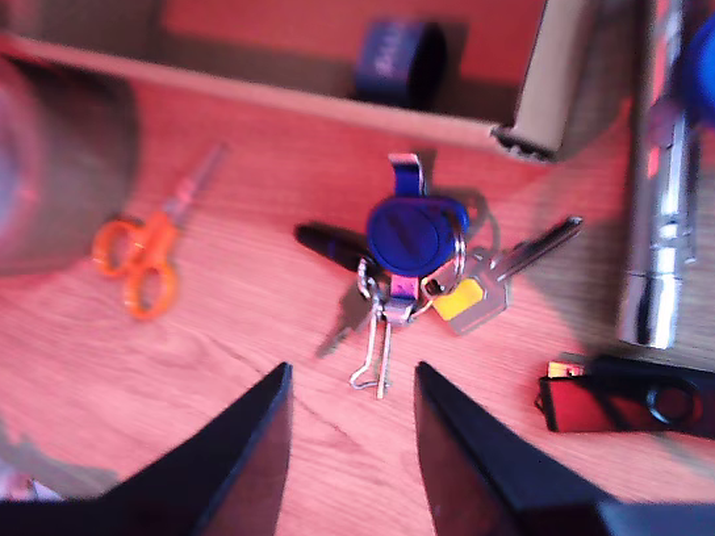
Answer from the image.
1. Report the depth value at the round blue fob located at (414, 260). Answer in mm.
218
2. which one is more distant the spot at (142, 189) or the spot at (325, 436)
spot at (142, 189)
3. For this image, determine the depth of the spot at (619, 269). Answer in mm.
195
